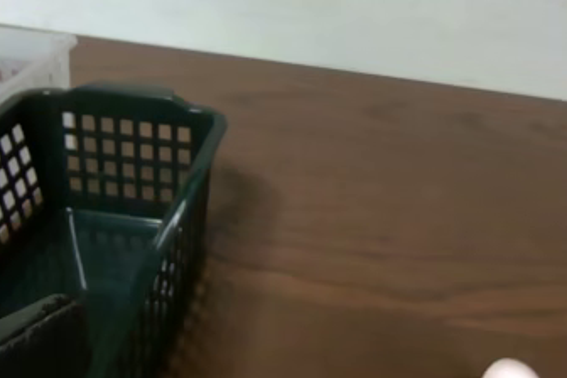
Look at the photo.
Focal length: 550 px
Prompt: How much does the wrist need to advance for the fingertips to be even with the black basket at (54, 205) in centimeters? A rough figure will do.
Response: The forward offset of the black basket at (54, 205) from the gripper's fingertips along the gripper's pointing direction is 23cm.

Prompt: Side offset from my fingertips to the black basket at (54, 205) in centimeters? A rough figure will do.
Response: Centering the tool tip on the black basket at (54, 205) calls for a sideways translation of 19cm left.

